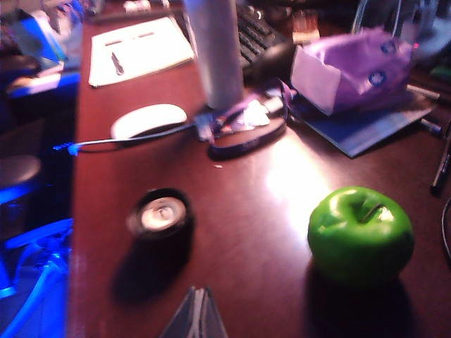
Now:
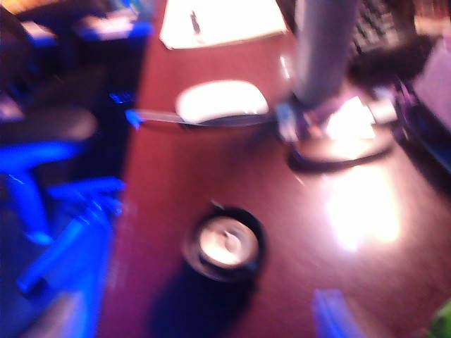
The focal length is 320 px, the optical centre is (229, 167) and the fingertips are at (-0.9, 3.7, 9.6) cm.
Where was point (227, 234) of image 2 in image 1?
[161, 208]
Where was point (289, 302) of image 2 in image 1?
[218, 249]
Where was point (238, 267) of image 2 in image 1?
[172, 227]
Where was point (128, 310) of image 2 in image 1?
[94, 285]
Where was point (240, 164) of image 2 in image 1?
[170, 163]
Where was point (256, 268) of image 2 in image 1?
[185, 224]
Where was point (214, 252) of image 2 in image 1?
[153, 223]
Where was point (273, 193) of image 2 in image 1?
[198, 179]
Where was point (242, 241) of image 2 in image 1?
[173, 209]
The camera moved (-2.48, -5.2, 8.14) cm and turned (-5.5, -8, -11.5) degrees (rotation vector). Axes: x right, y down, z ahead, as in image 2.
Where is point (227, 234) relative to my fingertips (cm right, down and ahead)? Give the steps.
In image 1: (161, 208)
Lens distortion: small
Corrected for the turn = (161, 208) rotated by (5.5, 8, 11.5) degrees = (203, 167)
Parallax in y = 167 - 234 = -67 px
Pixels from centre = 167 - 167 = 0 px
Depth = (focal length * move down - pixels from centre * move ahead) / parallax = (320 * (-5.2) - 0 * 8.14) / (-67) = (-1664 - 0) / (-67) = -1664 / (-67) = 24.8 cm
Right of the camera = (x - centre x) * depth / focal length = (227 - 229) * 24.8 / 320 = -0.2 cm
Down from the camera = (y - centre y) * depth / focal length = (234 - 167) * 24.8 / 320 = 5.2 cm
From the fingertips = (right, down, depth) - fingertips = (-0.2, 5.2, 24.8) - (-0.9, 3.7, 9.6) = (0.7, 1.5, 15.2) cm
Between the fingers? no
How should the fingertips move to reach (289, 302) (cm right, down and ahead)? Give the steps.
In image 1: (218, 249)
Lens distortion: small
Corrected for the turn = (218, 249) rotated by (5.5, 8, 11.5) degrees = (249, 218)
Parallax in y = 218 - 302 = -84 px
Pixels from centre = 218 - 167 = 51 px
Depth = (focal length * move down - pixels from centre * move ahead) / parallax = (320 * (-5.2) - 51 * 8.14) / (-84) = (-1664 - 415.14) / (-84) = -2079.14 / (-84) = 24.8 cm
Right of the camera = (x - centre x) * depth / focal length = (289 - 229) * 24.8 / 320 = 4.7 cm
Down from the camera = (y - centre y) * depth / focal length = (302 - 167) * 24.8 / 320 = 10.5 cm
From the fingertips = (right, down, depth) - fingertips = (4.7, 10.5, 24.8) - (-0.9, 3.7, 9.6) = (5.6, 6.8, 15.2) cm
Between the fingers? no
